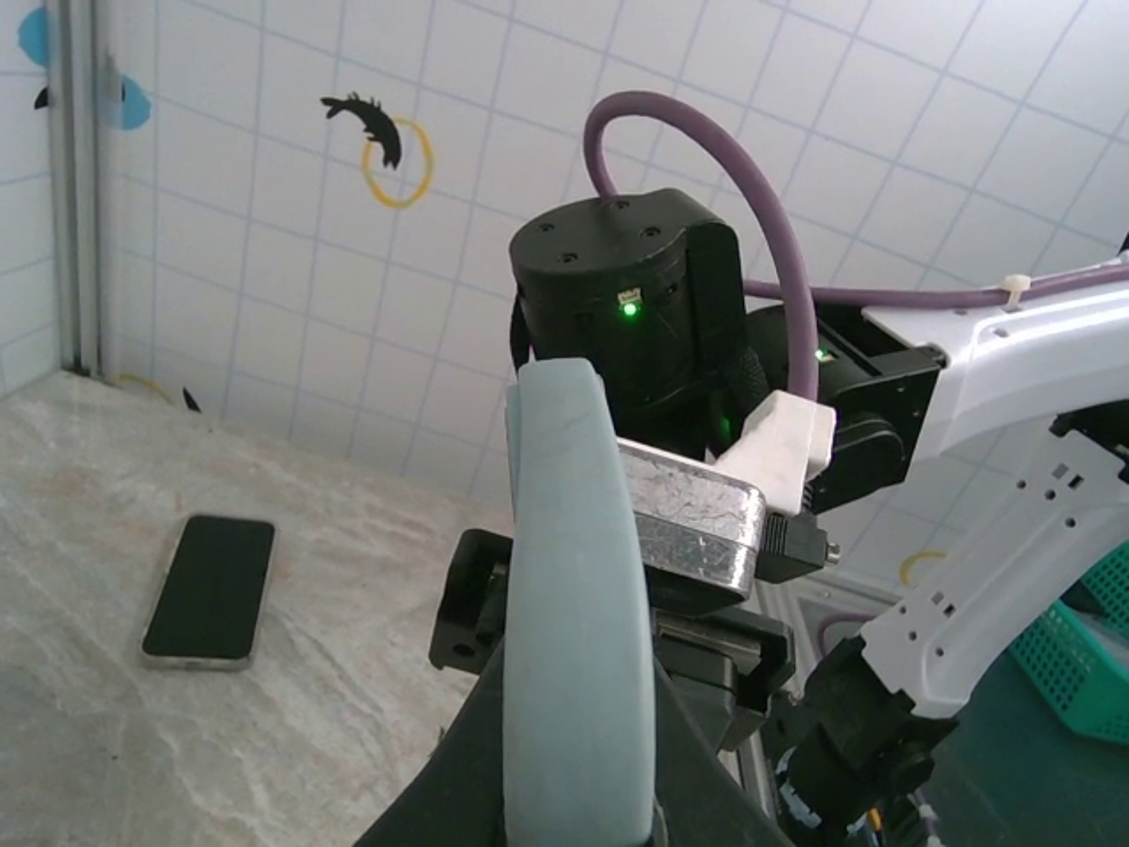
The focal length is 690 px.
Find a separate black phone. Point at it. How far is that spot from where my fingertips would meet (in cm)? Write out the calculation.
Where the fingertips would meet: at (572, 665), depth ≈ 9.6 cm
Separate black phone: at (212, 588), depth ≈ 51.8 cm
Ahead = object depth − fingertip depth = 51.8 − 9.6 = 42.2 cm
Right of the fingertips ≈ -26.5 cm
Down from the fingertips ≈ 8.9 cm
Total distance = √(ahead² + right² + down²) = √(42.2² + (-26.5)² + 8.9²) = 50.6 cm
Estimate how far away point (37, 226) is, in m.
0.644
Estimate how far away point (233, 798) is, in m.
0.409
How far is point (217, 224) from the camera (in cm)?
68.5
